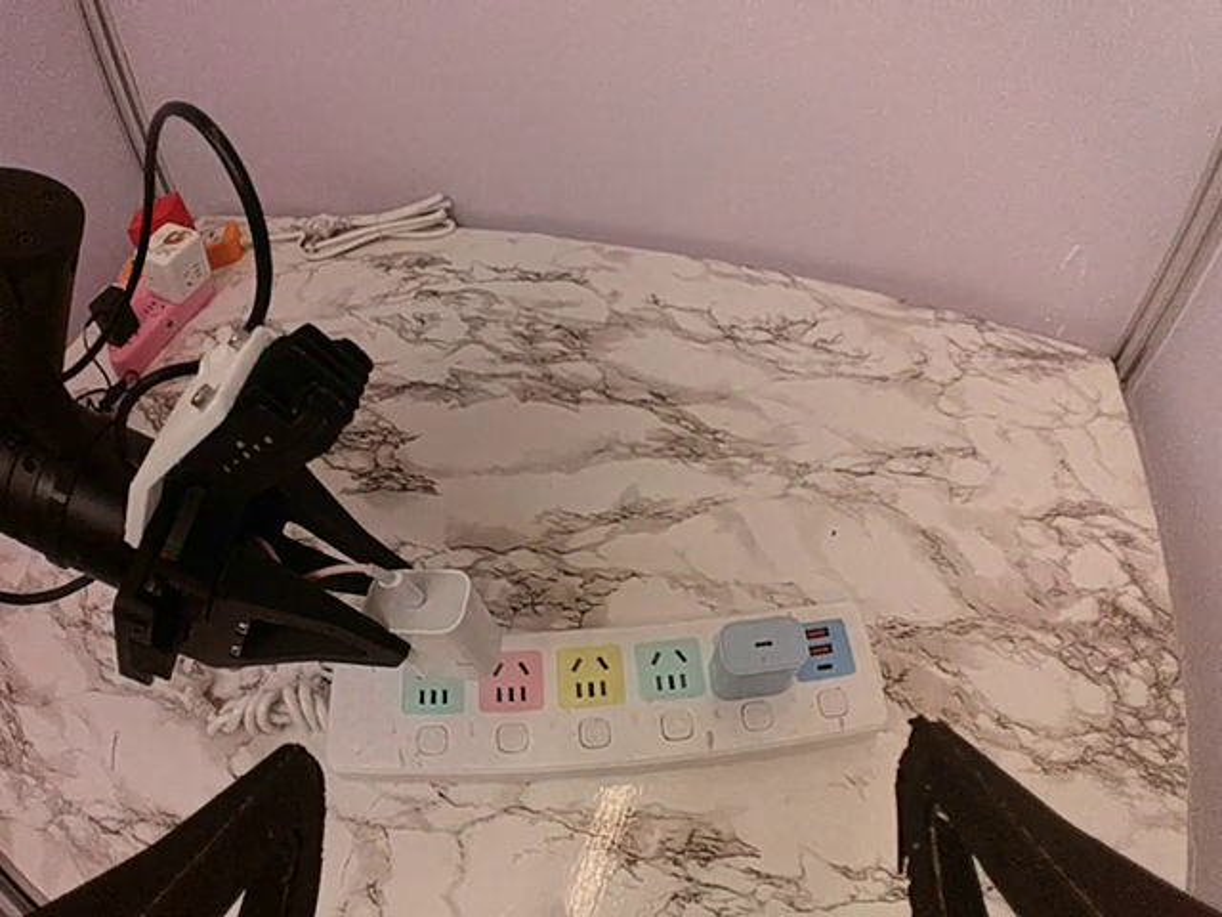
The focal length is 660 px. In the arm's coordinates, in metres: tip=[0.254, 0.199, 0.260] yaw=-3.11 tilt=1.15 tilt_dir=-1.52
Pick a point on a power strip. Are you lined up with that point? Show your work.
Power strip: at (608, 698)
Going straight down, the gripper lands at: (621, 877)
Gap right in the image ≈ -0.004 m
Gap up in the image ≈ 0.091 m
Image right, in the arm's axes = (cos(yaw), sin(yaw)) = (cos(-3.11), sin(-3.11)) = (-1.000, -0.032)
Image up, in the arm's axes = (-sin(yaw), cos(yaw)) = (0.032, -1.000)
Move = gap right * image right + gap up * image up = -0.004 * (-1.000, -0.032) + 0.091 * (0.032, -1.000) = (0.007, -0.091) m
Target = tip + move = (0.254, 0.199) + (0.007, -0.091) = (0.261, 0.108) m
Length of the move = sqrt(0.007^2 + (-0.091)^2) = 0.091 m
Lined up (within 0.02 m)? 0.091 >= 0.02, so no
